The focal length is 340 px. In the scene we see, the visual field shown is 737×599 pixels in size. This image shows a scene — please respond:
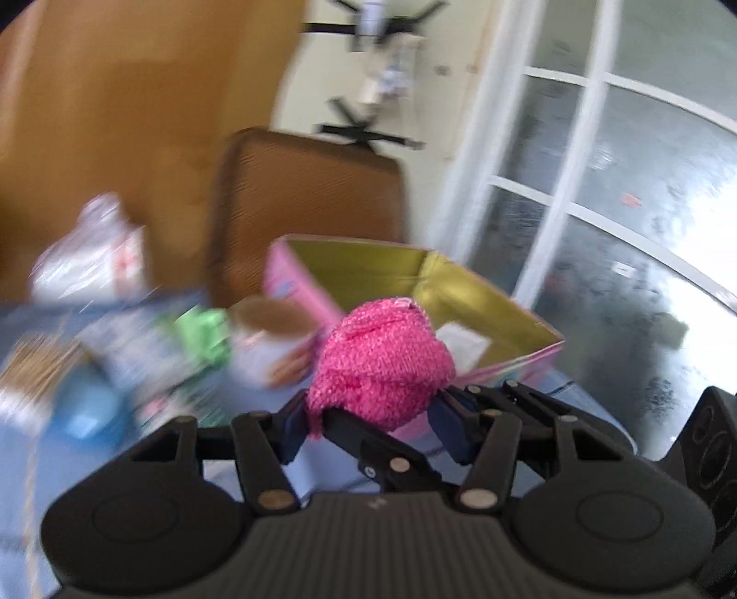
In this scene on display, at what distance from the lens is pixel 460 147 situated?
67.6 cm

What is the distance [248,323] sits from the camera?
0.29 meters

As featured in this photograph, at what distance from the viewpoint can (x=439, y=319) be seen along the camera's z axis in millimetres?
570

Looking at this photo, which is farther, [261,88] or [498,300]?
[498,300]

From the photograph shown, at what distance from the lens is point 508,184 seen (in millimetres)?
661

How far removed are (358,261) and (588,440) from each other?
486 millimetres

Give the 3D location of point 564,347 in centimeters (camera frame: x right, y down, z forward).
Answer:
(35.5, 5.9, 57.6)

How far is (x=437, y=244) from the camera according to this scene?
765 millimetres

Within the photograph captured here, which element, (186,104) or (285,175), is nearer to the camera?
(186,104)

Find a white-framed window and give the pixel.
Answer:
(613,197)

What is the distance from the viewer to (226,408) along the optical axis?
0.26m

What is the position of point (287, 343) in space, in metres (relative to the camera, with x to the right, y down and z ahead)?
(-0.076, 0.023, 0.288)

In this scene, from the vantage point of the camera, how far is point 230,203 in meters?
0.43

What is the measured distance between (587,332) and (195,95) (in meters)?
0.74

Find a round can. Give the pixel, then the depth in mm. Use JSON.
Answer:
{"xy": [271, 343], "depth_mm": 282}

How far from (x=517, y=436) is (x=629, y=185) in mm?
600

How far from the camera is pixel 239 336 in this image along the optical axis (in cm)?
28.1

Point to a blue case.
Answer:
(85,415)

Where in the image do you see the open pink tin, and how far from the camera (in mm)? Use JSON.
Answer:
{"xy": [465, 286], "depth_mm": 573}

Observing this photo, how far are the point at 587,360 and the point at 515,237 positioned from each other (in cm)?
29.4

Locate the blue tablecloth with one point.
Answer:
(55, 466)

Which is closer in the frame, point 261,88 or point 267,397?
point 267,397
